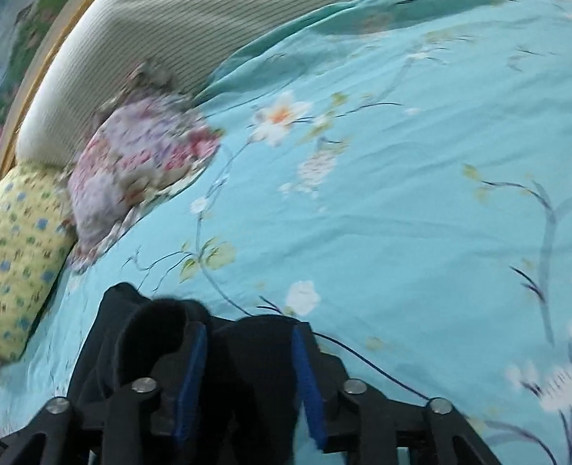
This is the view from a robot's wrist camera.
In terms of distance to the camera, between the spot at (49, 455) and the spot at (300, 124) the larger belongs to the spot at (300, 124).
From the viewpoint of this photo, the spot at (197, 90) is 52 centimeters away.
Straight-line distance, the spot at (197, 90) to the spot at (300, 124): 29 centimeters.
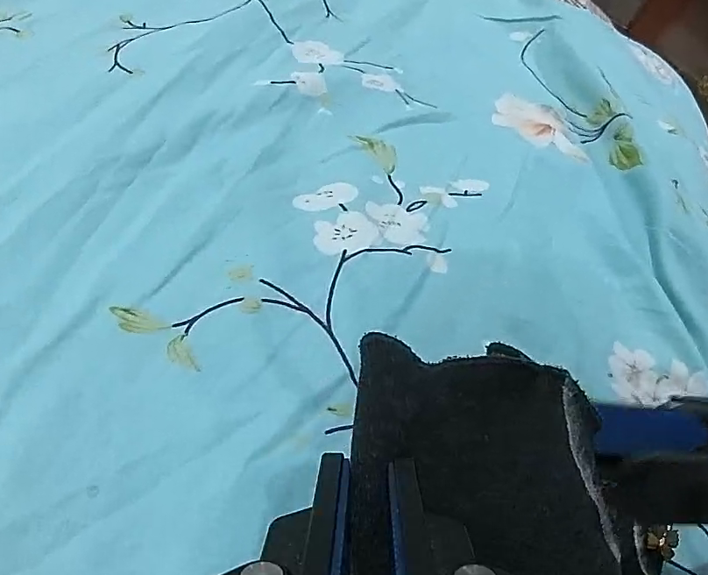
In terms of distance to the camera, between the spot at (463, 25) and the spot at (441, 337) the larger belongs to the spot at (463, 25).
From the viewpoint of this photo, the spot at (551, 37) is 35 centimeters away.
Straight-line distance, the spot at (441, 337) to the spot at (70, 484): 14 centimeters.
